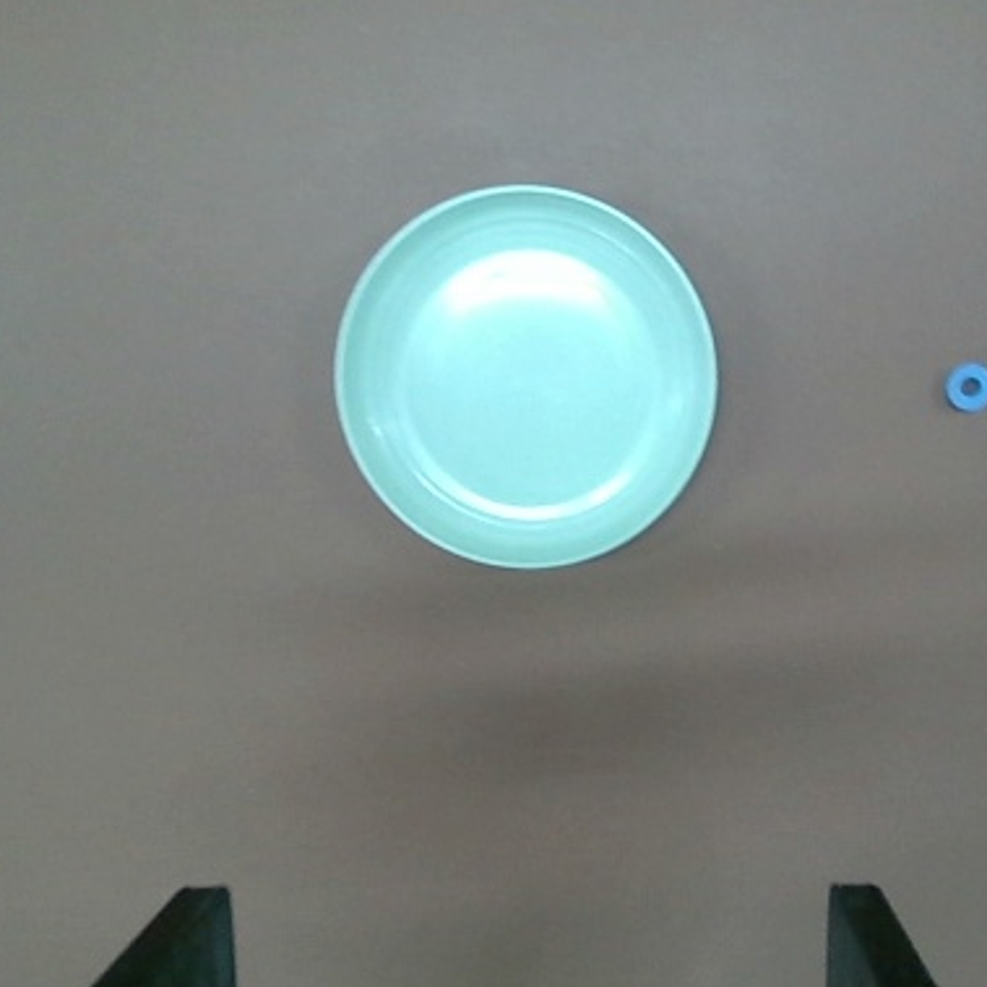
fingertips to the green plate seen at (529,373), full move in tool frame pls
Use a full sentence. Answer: The TCP reaches the green plate seen at (529,373) after a tool-frame translation of 1.0 inches left, 4.3 inches up and 15.4 inches forward.
